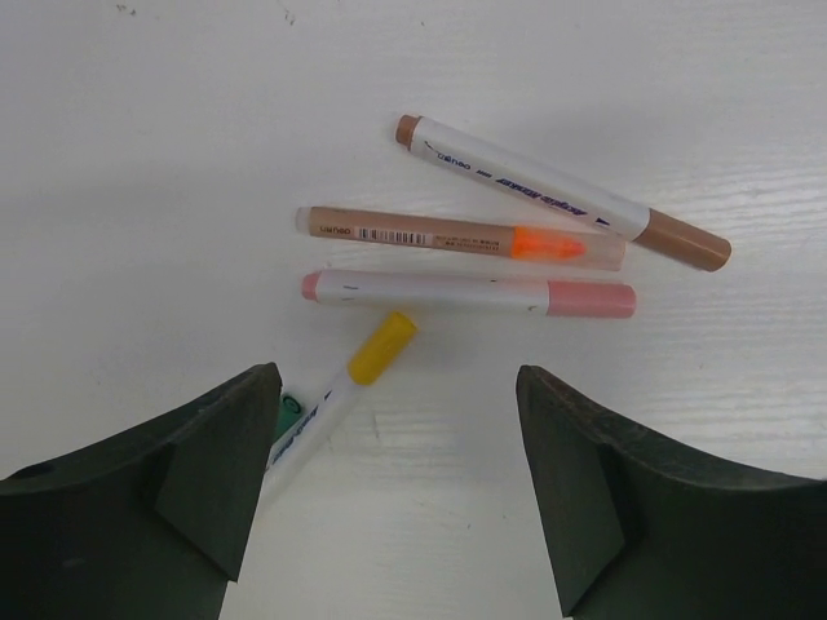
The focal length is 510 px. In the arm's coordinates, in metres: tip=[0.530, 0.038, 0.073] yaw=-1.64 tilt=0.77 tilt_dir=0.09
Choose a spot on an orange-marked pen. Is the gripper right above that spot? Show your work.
Orange-marked pen: pixel (589, 251)
Spot straight below the gripper: (420, 341)
Error right in the image: about 0.062 m
Error up in the image: about 0.034 m
Image right, in the arm's axes = (cos(yaw), sin(yaw)) = (cos(-1.64), sin(-1.64)) = (-0.069, -0.998)
Image up, in the arm's axes = (-sin(yaw), cos(yaw)) = (0.998, -0.069)
Move = error right * image right + error up * image up = 0.062 * (-0.069, -0.998) + 0.034 * (0.998, -0.069) = (0.030, -0.064) m
Goal = tip + move = (0.530, 0.038) + (0.030, -0.064) = (0.560, -0.026) m
Length of the move = sqrt(0.030^2 + (-0.064)^2) = 0.071 m
Lined up (within 0.02 m)? 0.071 >= 0.02, so no
